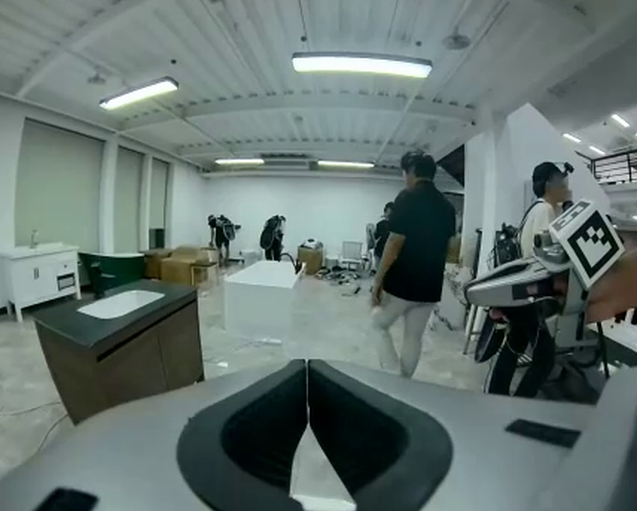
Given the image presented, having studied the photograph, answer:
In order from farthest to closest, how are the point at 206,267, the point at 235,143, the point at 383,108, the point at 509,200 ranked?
the point at 235,143 → the point at 206,267 → the point at 383,108 → the point at 509,200

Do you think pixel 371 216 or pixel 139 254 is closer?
pixel 139 254

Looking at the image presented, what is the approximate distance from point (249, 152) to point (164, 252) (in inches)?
103.60

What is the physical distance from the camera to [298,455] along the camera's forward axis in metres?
0.96

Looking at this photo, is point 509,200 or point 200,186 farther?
point 200,186

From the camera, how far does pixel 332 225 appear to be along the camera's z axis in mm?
4860

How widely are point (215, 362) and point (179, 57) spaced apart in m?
3.01

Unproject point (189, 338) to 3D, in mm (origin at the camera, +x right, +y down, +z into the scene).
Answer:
(-775, 513, 1199)

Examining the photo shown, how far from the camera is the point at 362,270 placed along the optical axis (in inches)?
209.28

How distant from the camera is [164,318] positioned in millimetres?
972

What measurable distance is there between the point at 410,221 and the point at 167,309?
1.36 meters

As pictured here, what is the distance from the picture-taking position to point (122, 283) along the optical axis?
2787 mm

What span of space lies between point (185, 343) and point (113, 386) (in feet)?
1.81

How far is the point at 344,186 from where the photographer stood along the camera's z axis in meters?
4.72

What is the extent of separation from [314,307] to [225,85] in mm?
3238

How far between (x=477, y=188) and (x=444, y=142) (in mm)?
1093

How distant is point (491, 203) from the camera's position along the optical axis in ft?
7.01

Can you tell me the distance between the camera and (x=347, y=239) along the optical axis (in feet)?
16.08

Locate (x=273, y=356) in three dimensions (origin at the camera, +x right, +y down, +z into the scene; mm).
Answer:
(-398, 910, 1887)

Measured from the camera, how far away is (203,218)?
482.8cm

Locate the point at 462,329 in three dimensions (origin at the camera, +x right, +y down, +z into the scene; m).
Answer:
(1.832, 0.951, 2.544)

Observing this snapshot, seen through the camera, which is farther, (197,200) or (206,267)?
(197,200)

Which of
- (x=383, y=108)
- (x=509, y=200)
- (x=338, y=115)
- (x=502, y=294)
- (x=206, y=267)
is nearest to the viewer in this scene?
(x=502, y=294)
